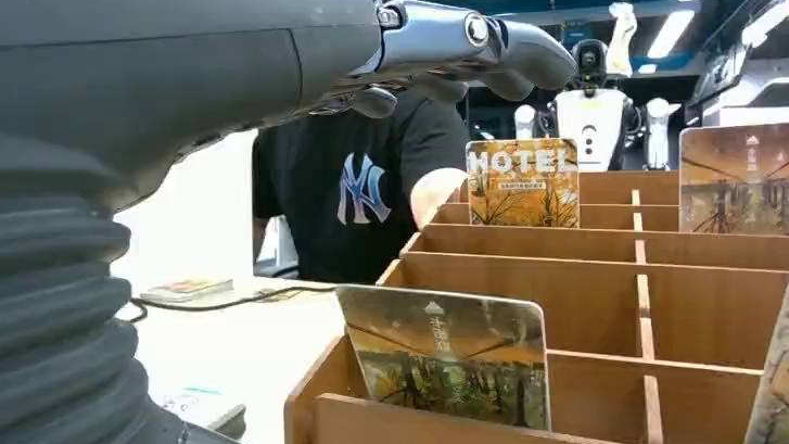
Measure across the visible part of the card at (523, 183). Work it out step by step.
Actual span ≈ 4.9 cm
Edge pixels: (468, 183), (578, 183)
Span in the image = 578 − 468 = 110 px
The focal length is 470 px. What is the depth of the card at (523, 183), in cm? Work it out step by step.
Distance from the camera = focal length × actual span / span in the image = 470 × 4.9 / 110 = 20.9 cm
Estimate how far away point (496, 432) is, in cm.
11.3
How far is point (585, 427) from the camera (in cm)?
13.2
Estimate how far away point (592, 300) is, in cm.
16.8
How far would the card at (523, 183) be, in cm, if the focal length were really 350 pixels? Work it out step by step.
Distance from the camera = focal length × actual span / span in the image = 350 × 4.9 / 110 = 15.6 cm
